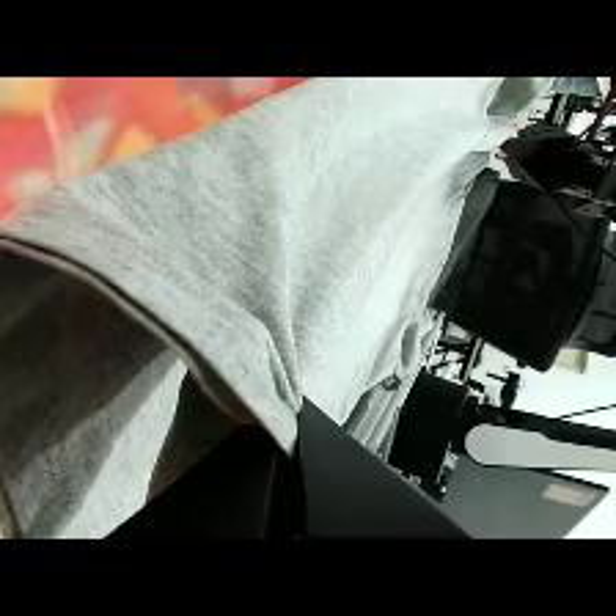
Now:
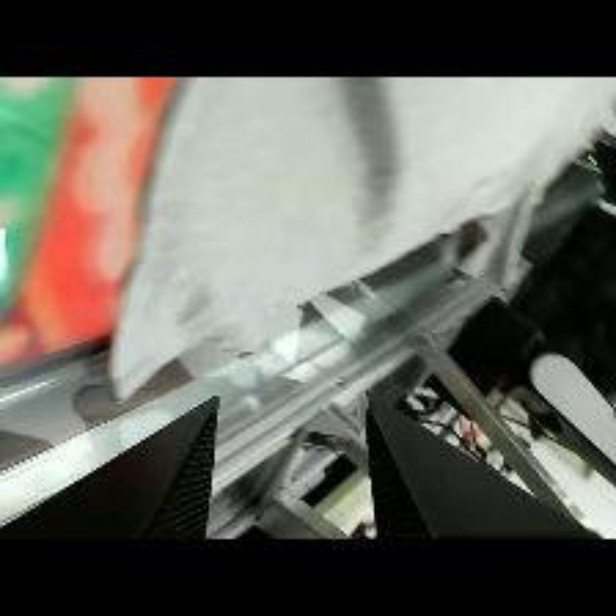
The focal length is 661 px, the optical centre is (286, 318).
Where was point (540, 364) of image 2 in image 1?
[475, 428]
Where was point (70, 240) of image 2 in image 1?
out of view
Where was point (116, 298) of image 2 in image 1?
out of view
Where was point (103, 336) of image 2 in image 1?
out of view
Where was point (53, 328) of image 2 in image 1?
out of view
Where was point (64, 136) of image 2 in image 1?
out of view
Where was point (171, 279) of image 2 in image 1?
out of view
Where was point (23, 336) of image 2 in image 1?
out of view
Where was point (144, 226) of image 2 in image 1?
out of view
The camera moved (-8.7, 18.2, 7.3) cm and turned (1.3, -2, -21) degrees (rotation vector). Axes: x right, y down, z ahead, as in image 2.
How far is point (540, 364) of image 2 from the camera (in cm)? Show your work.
In image 1: (475, 428)
Lens distortion: small
With the camera's turn undone = (475, 428) rotated by (-1.3, 2, 21) degrees = (445, 510)
Shift in y = 510 - 364 = 146 px
Pixels from centre = 510 - 318 = 192 px
Depth = (focal length × move down - pixels from centre × move ahead) / shift = (661 × 18.2 - 192 × 7.3) / 146 = (12030.2 - 1401.6) / 146 = 10628.6 / 146 = 72.8 cm
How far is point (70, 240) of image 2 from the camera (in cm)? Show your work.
In image 1: out of view, so can't triangulate
Estimated depth ≈ 25.4 cm
